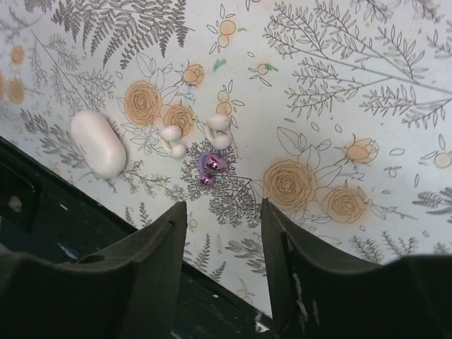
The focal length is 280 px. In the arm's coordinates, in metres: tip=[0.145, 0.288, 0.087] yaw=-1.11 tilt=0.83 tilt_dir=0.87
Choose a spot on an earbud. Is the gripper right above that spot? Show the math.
Earbud: pixel (219, 121)
Spot straight below the gripper: (262, 185)
Error right in the image ≈ -0.031 m
Error up in the image ≈ 0.049 m
Image right, in the arm's axes = (cos(yaw), sin(yaw)) = (cos(-1.11), sin(-1.11)) = (0.445, -0.896)
Image up, in the arm's axes = (-sin(yaw), cos(yaw)) = (0.896, 0.445)
Move = error right · image right + error up · image up = -0.031 · (0.445, -0.896) + 0.049 · (0.896, 0.445) = (0.030, 0.050) m
Goal = tip + move = (0.145, 0.288) + (0.030, 0.050) = (0.175, 0.338) m
Length of the move = √(0.030² + 0.050²) = 0.058 m
Lined up (within 0.02 m)? 0.058 ≥ 0.02, so no
